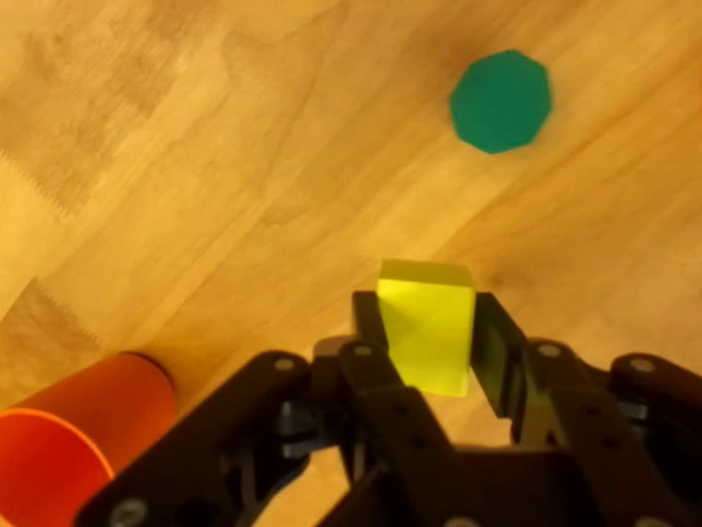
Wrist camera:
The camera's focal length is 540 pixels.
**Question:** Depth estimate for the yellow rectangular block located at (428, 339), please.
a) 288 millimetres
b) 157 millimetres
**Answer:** b

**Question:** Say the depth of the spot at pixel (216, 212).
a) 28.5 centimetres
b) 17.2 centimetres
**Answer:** a

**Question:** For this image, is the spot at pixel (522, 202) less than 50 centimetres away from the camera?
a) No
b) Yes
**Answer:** b

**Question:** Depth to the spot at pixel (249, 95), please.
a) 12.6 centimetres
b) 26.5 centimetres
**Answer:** b

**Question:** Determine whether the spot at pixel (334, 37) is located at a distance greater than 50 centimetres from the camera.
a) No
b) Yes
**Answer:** a

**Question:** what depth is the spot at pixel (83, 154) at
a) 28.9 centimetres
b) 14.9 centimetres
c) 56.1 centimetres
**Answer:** a

